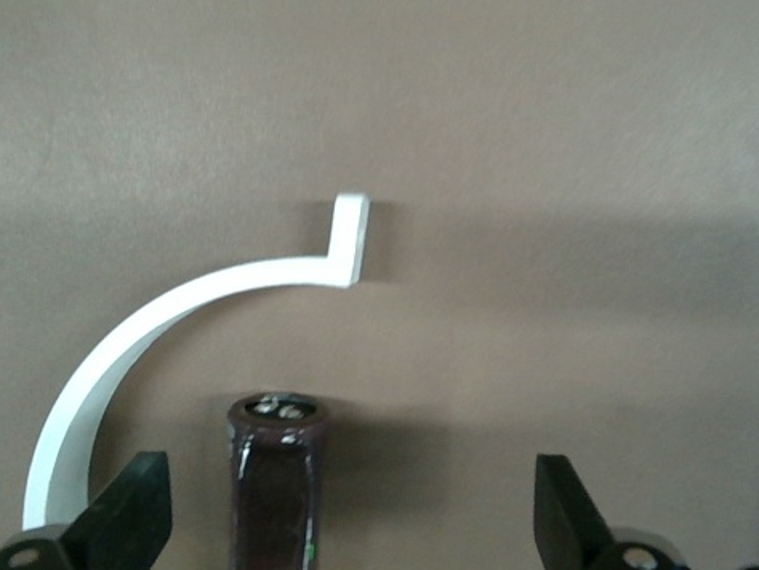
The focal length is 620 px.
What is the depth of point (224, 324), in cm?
19.6
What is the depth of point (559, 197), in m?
0.191
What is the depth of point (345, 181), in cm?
19.2
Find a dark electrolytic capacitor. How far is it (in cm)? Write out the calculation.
Pixel: (277, 429)
Edge pixels: (232, 511), (318, 512)
Size in the image = √((318 - 232)² + (512 - 511)²) = 86 px
Real size ≈ 2.4 cm
Distance from the camera = focal length × real size / size in the image = 620 × 2.4 / 86 = 17.3 cm
